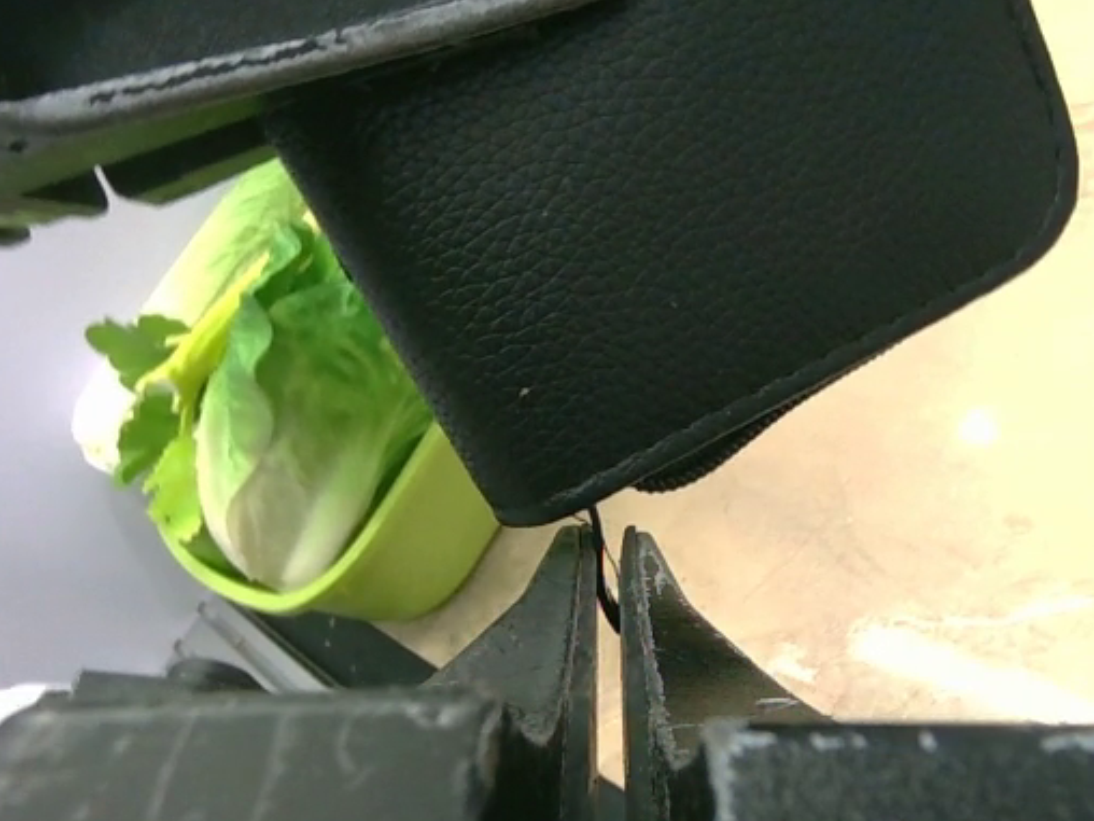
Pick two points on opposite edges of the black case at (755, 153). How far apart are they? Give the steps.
Actual size ~ 8.5 cm
Edges: (394, 339), (1030, 13)
Size in pixels = sqrt((1030 - 394)**2 + (339 - 13)**2) = 715 px
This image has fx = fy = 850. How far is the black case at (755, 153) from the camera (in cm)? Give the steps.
Distance = focal length * actual size / size in pixels = 850 * 8.5 / 715 = 10.1 cm
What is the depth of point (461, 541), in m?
0.425
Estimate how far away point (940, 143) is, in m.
0.101
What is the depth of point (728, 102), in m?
0.098
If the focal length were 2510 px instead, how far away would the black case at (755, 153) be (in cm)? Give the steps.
Distance = focal length * actual size / size in pixels = 2510 * 8.5 / 715 = 29.8 cm
